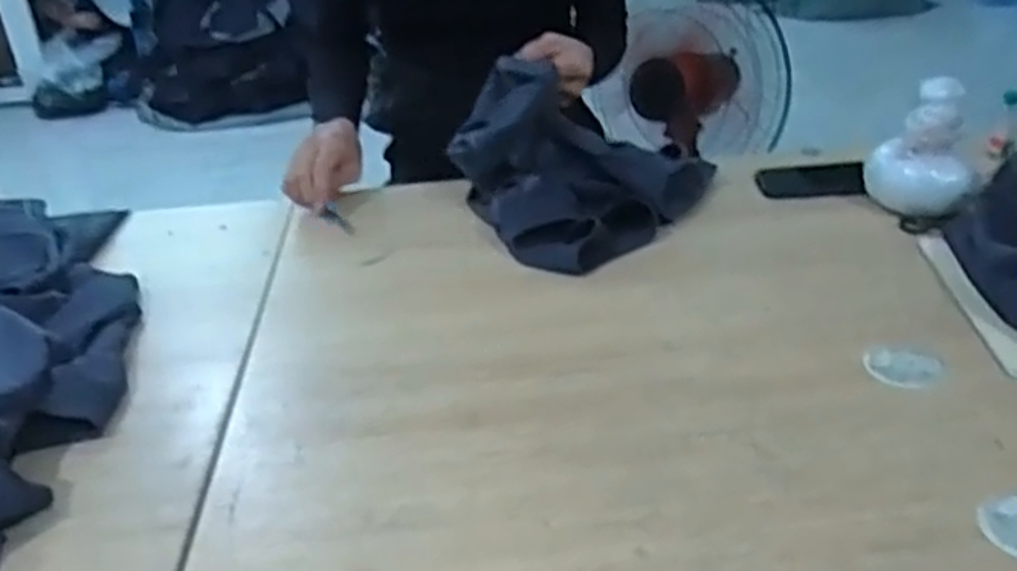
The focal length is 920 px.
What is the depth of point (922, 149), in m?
0.993
